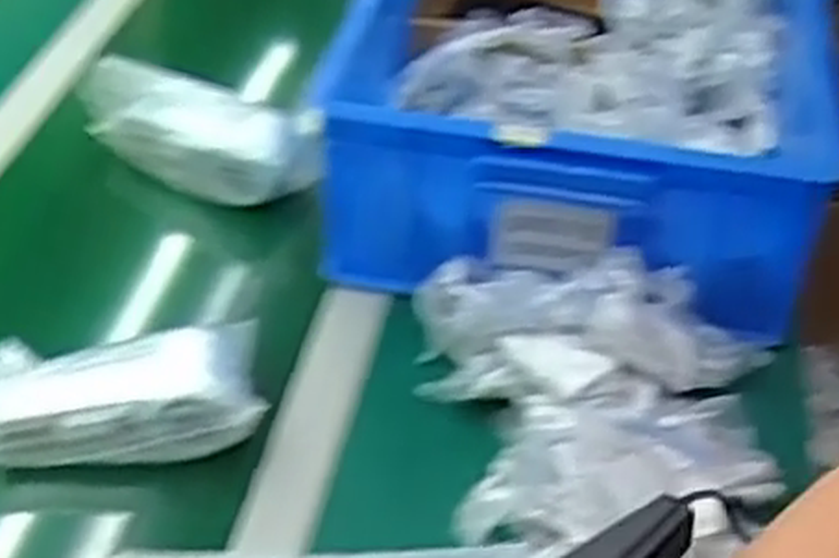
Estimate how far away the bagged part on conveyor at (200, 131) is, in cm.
95.7
